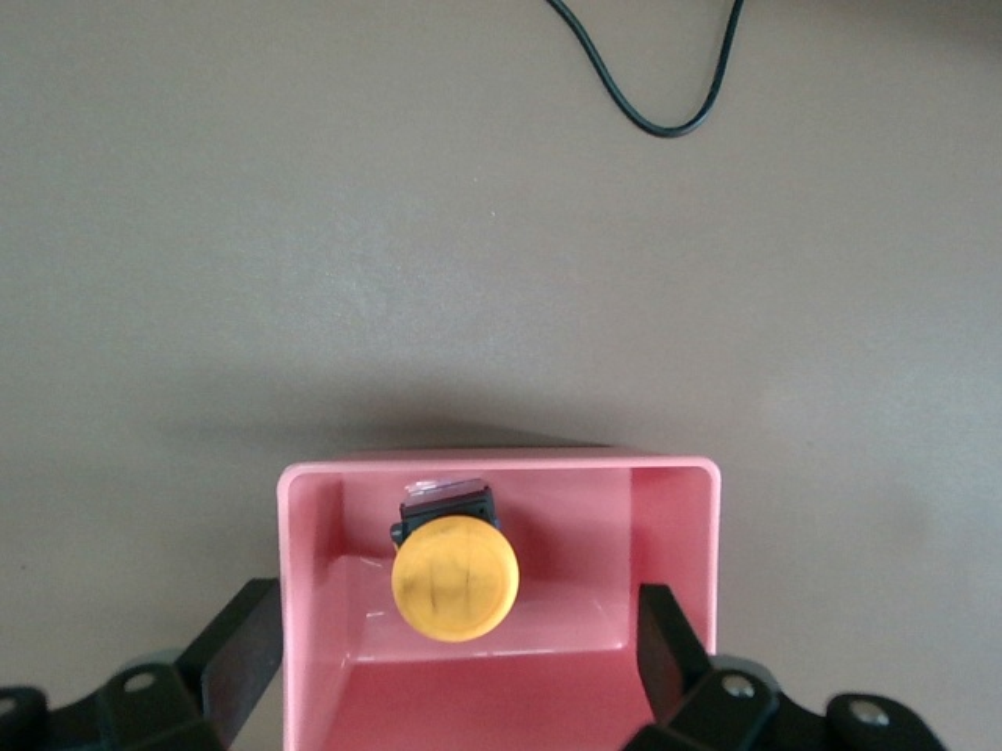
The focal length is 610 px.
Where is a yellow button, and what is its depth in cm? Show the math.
Location: (454, 567)
Edges: (392, 578), (517, 578)
Apparent size = 517 - 392 = 125 px
Actual size ≈ 3.8 cm
Depth = focal length × actual size / apparent size = 610 × 3.8 / 125 = 18.5 cm
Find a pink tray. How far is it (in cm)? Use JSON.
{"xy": [600, 523], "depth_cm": 27.0}
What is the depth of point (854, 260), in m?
0.282
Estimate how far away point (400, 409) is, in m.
0.260
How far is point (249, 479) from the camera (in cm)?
25.4
